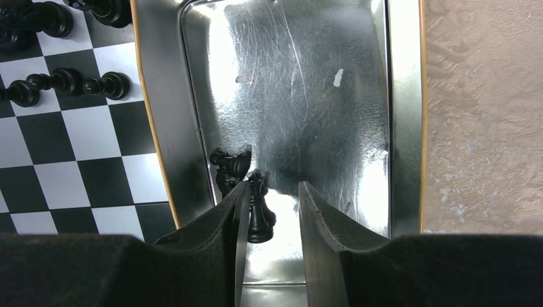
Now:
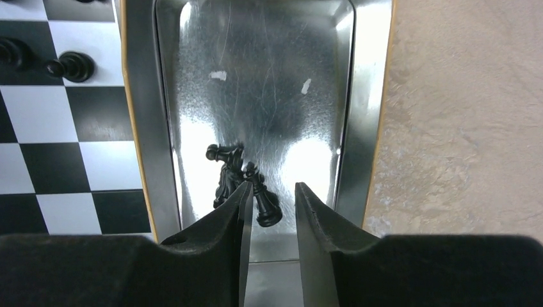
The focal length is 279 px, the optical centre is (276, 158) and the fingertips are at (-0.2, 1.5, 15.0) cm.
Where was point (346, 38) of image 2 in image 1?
[380, 17]
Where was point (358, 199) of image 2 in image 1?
[412, 208]
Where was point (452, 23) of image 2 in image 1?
out of view
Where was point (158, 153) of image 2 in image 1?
[186, 160]
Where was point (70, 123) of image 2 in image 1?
[114, 138]
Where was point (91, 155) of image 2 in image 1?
[132, 169]
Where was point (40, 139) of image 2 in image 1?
[92, 155]
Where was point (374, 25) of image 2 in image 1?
out of view
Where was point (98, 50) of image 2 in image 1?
[132, 68]
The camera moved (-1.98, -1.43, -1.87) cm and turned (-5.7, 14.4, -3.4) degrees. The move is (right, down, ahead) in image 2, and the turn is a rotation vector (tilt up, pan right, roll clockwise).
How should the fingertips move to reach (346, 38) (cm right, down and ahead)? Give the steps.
Match in image 1: (380, 17)
Lens distortion: small
Corrected for the turn = (380, 17) rotated by (5.7, -14.4, 3.4) degrees = (318, -5)
Shift in y = -5 - 38 = -43 px
Pixels from centre = -5 - 158 = -163 px
Depth = (focal length · move down - pixels from centre · move ahead) / shift = (279 · (-1.43) - (-163) · (-1.87)) / (-43) = (-398.97 - 304.81) / (-43) = -703.78 / (-43) = 16.4 cm
Right of the camera = (x - centre x) · depth / focal length = (346 - 276) · 16.4 / 279 = 4.1 cm
Down from the camera = (y - centre y) · depth / focal length = (38 - 158) · 16.4 / 279 = -7.1 cm
From the fingertips = (right, down, depth) - fingertips = (4.1, -7.1, 16.4) - (-0.2, 1.5, 15.0) = (4.3, -8.6, 1.4) cm
If I closed now, would that point be between the fingertips? no
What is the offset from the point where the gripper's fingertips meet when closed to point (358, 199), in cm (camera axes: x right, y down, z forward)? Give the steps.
Match in image 1: (412, 208)
Lens distortion: small
Corrected for the turn = (412, 208) rotated by (5.7, -14.4, 3.4) degrees = (330, 182)
Shift in x = 330 - 358 = -28 px
Pixels from centre = 330 - 276 = 54 px
Depth = (focal length · move right - pixels from centre · move ahead) / shift = (279 · (-1.98) - 54 · (-1.87)) / (-28) = (-552.42 - (-100.98)) / (-28) = -451.44 / (-28) = 16.1 cm
Right of the camera = (x - centre x) · depth / focal length = (358 - 276) · 16.1 / 279 = 4.7 cm
Down from the camera = (y - centre y) · depth / focal length = (199 - 158) · 16.1 / 279 = 2.4 cm
From the fingertips = (right, down, depth) - fingertips = (4.7, 2.4, 16.1) - (-0.2, 1.5, 15.0) = (4.9, 0.9, 1.1) cm
If I closed now, would that point be between the fingertips? maybe
